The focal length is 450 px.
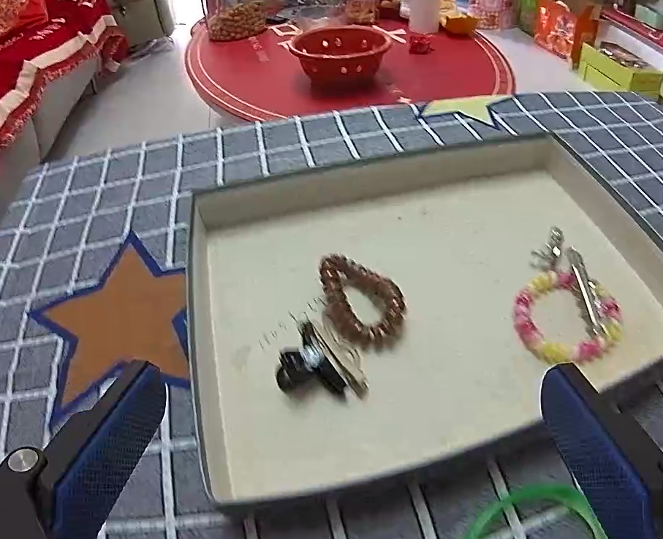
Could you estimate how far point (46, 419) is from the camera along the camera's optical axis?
0.219 m

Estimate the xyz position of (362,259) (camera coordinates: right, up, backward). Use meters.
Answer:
(0.020, 0.006, -0.288)

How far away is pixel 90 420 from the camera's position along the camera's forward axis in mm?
82

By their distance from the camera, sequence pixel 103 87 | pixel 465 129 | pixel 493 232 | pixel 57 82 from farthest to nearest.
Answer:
pixel 103 87 > pixel 57 82 > pixel 465 129 > pixel 493 232

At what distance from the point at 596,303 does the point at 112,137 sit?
1736 mm

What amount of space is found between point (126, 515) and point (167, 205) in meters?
0.241

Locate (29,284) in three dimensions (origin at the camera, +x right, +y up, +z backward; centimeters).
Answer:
(-23.5, -1.6, -29.5)

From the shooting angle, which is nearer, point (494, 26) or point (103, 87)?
point (103, 87)

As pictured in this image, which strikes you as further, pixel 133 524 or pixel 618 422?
pixel 133 524

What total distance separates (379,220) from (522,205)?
0.111 metres

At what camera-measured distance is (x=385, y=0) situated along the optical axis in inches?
41.13

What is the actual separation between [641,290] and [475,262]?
121mm

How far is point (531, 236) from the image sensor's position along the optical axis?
0.294 meters

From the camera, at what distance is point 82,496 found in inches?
2.66

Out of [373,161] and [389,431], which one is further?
[373,161]

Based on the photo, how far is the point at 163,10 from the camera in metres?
1.975

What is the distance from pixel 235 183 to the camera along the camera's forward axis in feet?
0.987

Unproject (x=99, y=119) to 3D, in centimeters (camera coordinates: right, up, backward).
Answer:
(-100.1, 62.0, -167.4)

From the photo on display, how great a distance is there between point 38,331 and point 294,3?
1.050 m

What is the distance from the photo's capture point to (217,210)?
309 millimetres

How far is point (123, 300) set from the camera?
0.920 feet

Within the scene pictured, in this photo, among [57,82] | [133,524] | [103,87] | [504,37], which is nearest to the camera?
[133,524]

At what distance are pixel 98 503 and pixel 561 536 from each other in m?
0.193
